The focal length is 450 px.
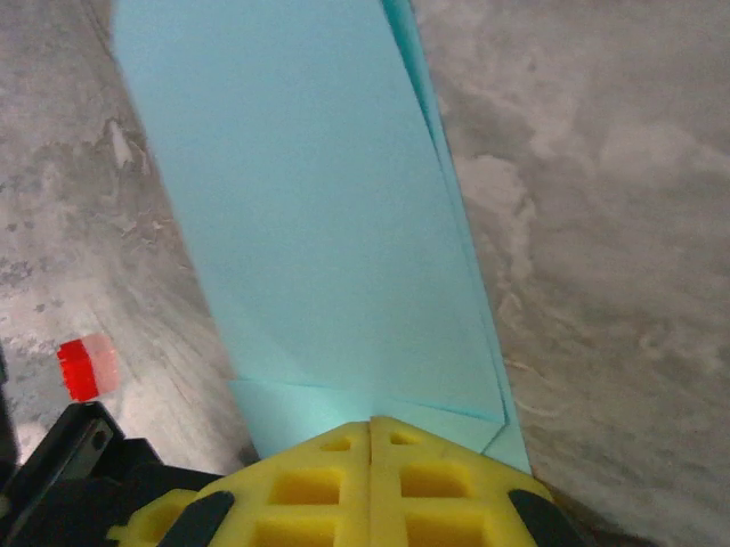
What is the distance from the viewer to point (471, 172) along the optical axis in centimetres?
6.0

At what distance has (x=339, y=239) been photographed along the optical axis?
3.35 inches

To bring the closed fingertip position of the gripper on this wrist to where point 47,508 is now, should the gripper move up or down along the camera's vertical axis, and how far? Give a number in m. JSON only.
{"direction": "down", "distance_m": 0.028}

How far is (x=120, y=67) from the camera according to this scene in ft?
0.492

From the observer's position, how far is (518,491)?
63 mm

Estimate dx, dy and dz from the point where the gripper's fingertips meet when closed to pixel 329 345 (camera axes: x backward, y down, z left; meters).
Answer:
(-0.005, -0.020, 0.009)

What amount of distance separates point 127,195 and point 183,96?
0.286 feet

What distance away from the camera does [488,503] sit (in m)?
0.060

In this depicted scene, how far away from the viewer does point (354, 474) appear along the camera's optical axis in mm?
68

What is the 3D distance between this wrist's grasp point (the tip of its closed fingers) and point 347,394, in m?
0.011

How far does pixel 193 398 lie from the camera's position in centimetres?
19.7

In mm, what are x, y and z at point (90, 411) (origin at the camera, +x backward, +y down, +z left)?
(-153, 48, 95)

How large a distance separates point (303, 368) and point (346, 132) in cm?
6.0

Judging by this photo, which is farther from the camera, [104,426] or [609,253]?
[104,426]

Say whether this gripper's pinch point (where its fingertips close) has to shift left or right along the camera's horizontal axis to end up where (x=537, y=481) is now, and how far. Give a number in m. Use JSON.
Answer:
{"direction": "right", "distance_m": 0.024}

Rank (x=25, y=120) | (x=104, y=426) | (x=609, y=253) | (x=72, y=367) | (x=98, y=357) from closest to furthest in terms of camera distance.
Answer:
1. (x=609, y=253)
2. (x=104, y=426)
3. (x=25, y=120)
4. (x=98, y=357)
5. (x=72, y=367)

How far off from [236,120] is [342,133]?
0.037 meters

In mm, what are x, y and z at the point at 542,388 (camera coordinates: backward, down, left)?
(-62, 16, -24)

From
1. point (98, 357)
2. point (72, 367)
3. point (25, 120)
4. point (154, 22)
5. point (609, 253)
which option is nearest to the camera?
point (609, 253)

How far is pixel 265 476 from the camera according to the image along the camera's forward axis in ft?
0.223

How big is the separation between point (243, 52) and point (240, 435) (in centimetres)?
13.0

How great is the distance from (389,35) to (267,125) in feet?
0.123

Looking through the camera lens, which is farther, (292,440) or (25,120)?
(25,120)

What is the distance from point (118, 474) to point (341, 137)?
149 mm

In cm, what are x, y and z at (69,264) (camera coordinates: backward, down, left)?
(-37.5, -0.8, 25.3)

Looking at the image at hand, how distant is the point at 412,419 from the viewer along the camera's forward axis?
84 millimetres

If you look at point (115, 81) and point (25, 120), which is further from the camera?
point (25, 120)
